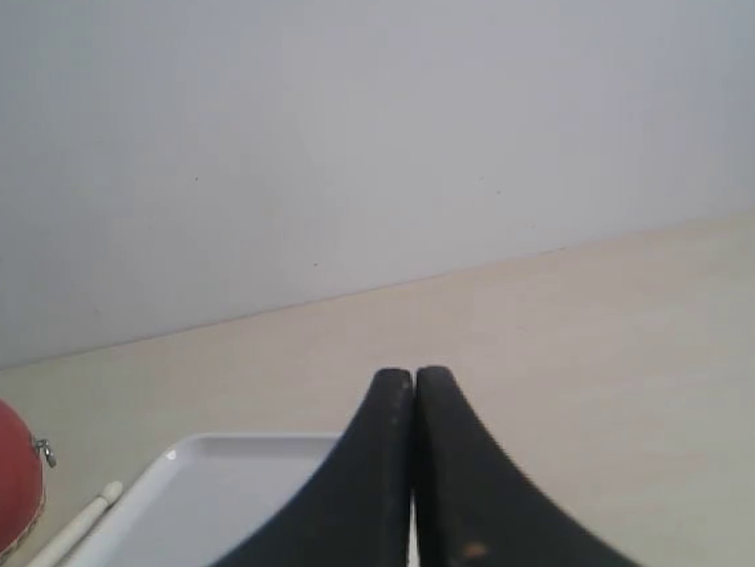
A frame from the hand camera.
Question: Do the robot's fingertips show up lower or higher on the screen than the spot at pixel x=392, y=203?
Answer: lower

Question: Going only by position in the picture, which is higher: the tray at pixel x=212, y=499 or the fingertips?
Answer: the fingertips

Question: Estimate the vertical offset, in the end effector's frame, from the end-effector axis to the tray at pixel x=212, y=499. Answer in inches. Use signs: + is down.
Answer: 9.8

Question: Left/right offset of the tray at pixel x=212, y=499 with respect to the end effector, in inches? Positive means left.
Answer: 5.1

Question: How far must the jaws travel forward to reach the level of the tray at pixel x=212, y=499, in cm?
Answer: 25.5

